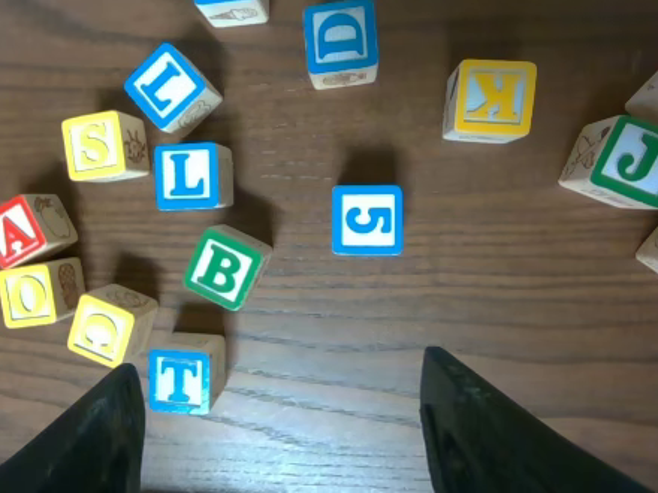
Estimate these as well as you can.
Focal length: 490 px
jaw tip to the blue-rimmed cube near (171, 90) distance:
6.5 inches
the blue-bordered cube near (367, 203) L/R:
Right
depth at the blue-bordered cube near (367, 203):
8.3 inches
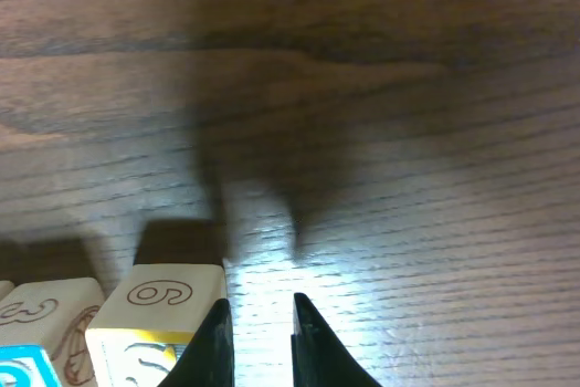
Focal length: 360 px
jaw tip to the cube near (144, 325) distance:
1.1 inches
